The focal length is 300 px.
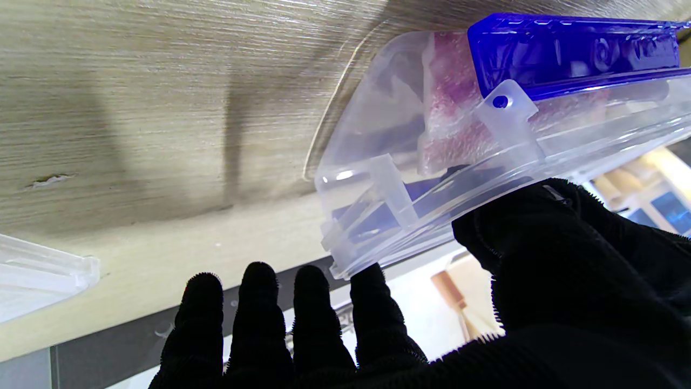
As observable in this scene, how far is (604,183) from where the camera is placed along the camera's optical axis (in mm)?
1254

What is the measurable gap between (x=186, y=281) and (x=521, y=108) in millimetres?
335

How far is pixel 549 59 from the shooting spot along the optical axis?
4.28 inches

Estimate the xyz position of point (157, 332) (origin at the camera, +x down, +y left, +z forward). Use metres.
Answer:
(0.187, 0.244, 0.403)

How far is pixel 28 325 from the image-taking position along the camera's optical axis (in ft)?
0.823

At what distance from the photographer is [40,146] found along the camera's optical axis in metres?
0.093

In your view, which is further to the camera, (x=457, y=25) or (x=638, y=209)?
(x=638, y=209)

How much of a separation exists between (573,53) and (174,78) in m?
0.145

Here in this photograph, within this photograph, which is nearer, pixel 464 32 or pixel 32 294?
pixel 464 32

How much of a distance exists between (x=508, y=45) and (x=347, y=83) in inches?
2.35

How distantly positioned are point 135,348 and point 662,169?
6.121ft

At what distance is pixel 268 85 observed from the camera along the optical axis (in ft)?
0.353

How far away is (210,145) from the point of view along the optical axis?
0.414ft

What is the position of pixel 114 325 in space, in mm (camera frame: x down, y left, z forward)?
(167, 286, 379)

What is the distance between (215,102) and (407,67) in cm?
7.6

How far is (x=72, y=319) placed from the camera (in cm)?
28.5

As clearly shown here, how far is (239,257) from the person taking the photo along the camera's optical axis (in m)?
0.313

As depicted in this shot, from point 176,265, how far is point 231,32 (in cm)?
22.6

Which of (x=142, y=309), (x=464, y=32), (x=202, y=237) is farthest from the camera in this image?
(x=142, y=309)

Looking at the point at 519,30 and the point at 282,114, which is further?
the point at 282,114

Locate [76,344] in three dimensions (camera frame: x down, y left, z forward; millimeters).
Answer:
(187, 326, 366)

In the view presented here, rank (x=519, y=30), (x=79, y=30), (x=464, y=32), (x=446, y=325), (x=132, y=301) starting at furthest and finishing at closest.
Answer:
(x=446, y=325)
(x=132, y=301)
(x=464, y=32)
(x=519, y=30)
(x=79, y=30)

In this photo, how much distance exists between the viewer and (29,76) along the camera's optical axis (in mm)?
73
